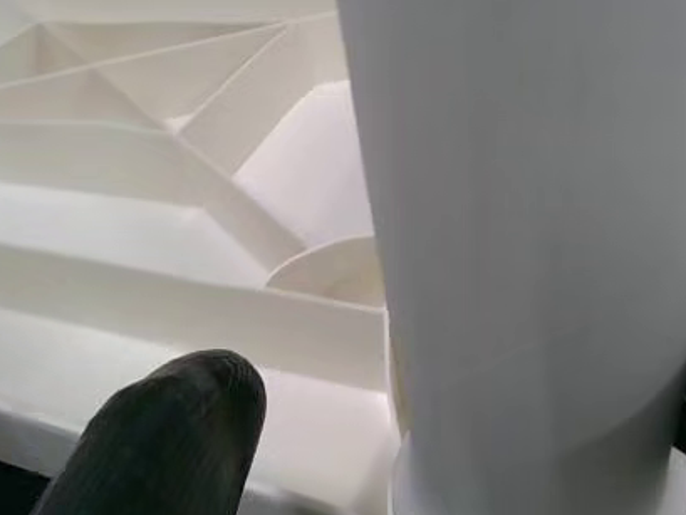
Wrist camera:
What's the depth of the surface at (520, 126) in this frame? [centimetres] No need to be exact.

About 6 centimetres.

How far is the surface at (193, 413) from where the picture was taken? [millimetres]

Looks like 76 millimetres.

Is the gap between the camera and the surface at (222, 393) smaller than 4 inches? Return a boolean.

true

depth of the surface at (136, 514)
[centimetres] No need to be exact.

Its depth is about 6 centimetres.

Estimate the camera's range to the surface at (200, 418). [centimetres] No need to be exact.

8 centimetres from the camera.

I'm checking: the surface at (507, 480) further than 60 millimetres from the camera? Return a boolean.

true

